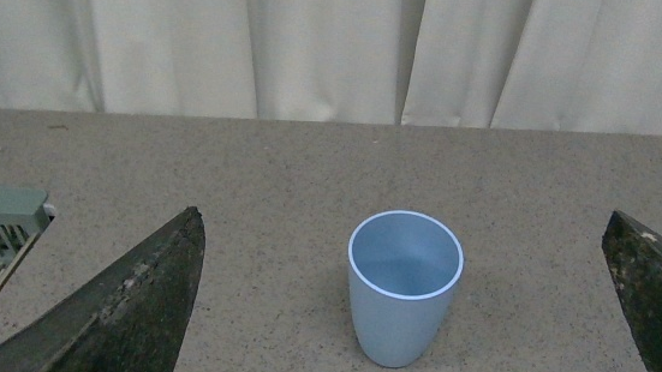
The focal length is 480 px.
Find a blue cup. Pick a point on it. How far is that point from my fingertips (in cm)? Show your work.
Where the fingertips would meet: pixel (398, 238), depth ≈ 10.2 cm
Blue cup: pixel (406, 257), depth ≈ 37.9 cm
Forward = object depth − fingertip depth = 37.9 − 10.2 = 27.7 cm
Right of the fingertips ≈ 3.1 cm
Down from the fingertips ≈ 7.3 cm
Straight-line distance = √(forward² + right² + down²) = √(27.7² + 3.1² + 7.3²) = 28.8 cm
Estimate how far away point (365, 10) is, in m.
0.573
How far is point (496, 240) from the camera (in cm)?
48.9
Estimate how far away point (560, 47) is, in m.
0.591
